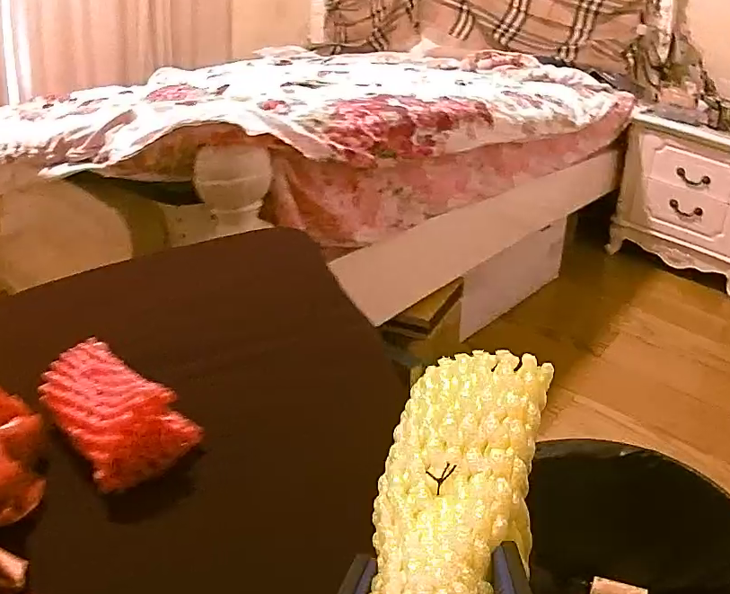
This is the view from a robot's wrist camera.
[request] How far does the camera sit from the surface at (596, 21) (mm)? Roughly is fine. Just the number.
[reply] 1919
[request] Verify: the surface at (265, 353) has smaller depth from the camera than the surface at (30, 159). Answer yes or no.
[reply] Yes.
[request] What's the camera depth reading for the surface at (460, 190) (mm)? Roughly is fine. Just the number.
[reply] 1052
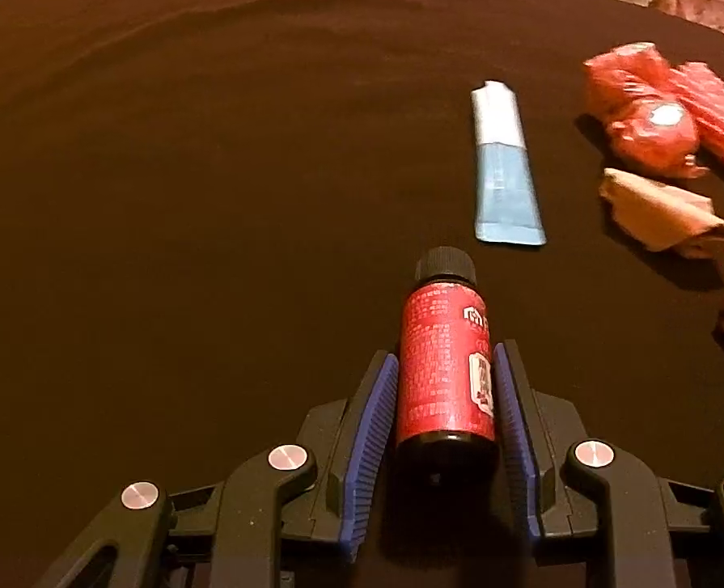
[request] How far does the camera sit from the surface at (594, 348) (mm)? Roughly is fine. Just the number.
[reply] 148
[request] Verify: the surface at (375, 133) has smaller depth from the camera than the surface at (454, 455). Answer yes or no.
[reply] No.
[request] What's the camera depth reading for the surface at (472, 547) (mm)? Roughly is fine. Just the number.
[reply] 114
